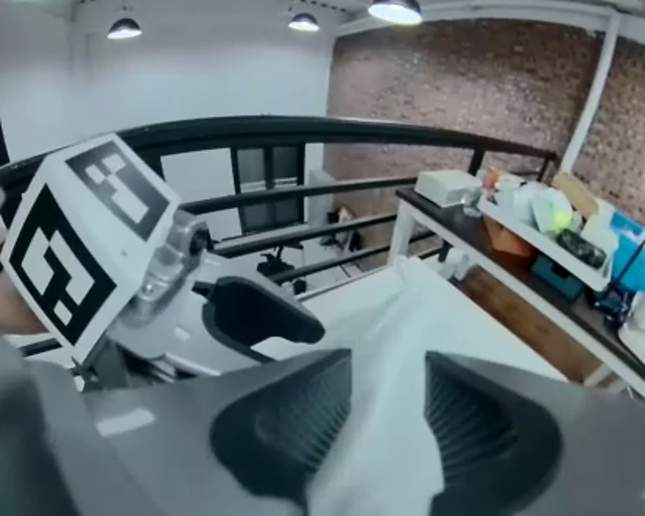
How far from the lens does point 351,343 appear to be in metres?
0.332

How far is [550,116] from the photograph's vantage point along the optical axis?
1.382 m

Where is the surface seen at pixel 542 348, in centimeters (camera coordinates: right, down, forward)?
(128.5, 59.9, 98.3)

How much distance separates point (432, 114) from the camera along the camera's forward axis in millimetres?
2781

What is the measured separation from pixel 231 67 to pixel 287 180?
10.368 feet

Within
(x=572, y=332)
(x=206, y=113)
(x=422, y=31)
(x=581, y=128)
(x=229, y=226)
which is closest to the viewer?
(x=572, y=332)

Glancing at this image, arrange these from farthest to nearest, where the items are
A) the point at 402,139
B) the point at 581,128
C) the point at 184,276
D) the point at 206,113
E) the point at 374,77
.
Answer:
the point at 206,113, the point at 374,77, the point at 581,128, the point at 402,139, the point at 184,276

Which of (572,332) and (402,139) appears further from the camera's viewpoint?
(402,139)

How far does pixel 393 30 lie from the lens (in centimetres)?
289.0

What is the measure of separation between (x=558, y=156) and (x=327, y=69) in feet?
18.286

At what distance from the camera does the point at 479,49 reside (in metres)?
1.794

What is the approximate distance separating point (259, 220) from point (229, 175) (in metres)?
1.538

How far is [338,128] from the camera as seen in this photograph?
0.644 m

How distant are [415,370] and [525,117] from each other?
292.8 cm

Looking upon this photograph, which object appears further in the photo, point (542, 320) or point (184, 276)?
point (542, 320)

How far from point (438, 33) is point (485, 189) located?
345.1 centimetres

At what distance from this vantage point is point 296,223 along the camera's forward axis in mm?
7108

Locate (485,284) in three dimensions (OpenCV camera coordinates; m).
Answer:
(1.168, 0.217, 1.438)

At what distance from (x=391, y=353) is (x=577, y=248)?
1.653 feet

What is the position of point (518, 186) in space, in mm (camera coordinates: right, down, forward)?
(538, -200, 489)

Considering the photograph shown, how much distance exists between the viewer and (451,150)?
2.681 meters

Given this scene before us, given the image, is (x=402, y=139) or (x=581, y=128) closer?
(x=402, y=139)

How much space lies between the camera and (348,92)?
14.915ft
